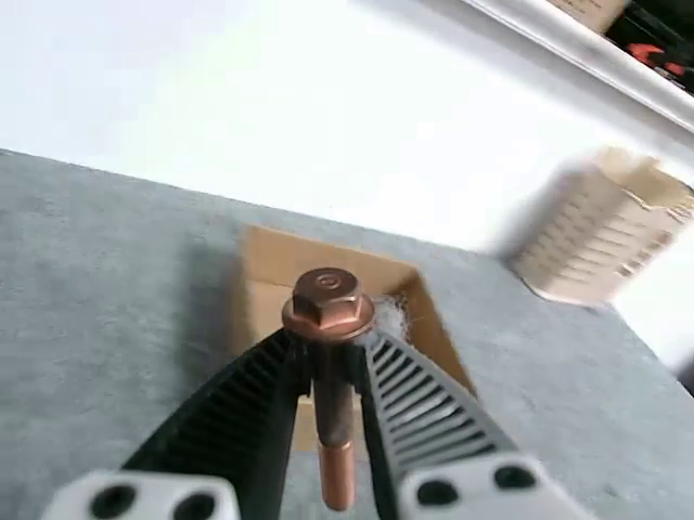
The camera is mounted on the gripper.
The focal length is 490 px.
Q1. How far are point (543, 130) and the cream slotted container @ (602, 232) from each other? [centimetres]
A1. 13.2

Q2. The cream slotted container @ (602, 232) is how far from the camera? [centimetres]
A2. 54.3

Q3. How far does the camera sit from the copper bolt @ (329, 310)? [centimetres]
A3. 10.2

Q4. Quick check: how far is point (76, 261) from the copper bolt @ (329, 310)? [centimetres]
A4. 28.3

